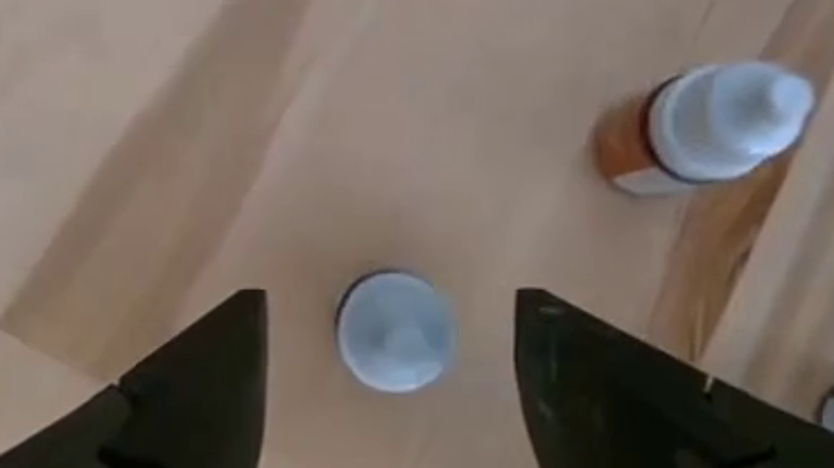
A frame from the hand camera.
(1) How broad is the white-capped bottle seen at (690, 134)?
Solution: About 0.7 inches, judging by the image.
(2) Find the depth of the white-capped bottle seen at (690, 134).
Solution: Roughly 4.4 inches from the viewpoint.
